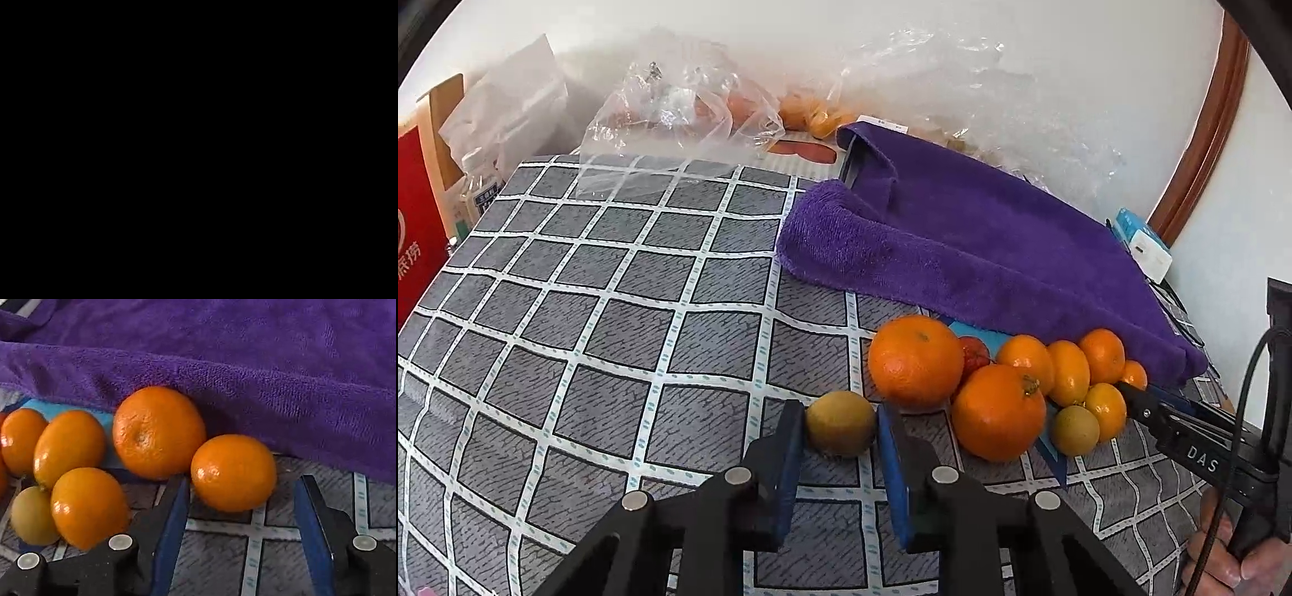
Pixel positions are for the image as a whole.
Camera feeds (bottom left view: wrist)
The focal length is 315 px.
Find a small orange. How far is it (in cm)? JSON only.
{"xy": [234, 472], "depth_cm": 10.9}
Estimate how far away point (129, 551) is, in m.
0.069
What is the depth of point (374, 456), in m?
0.121
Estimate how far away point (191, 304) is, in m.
0.211
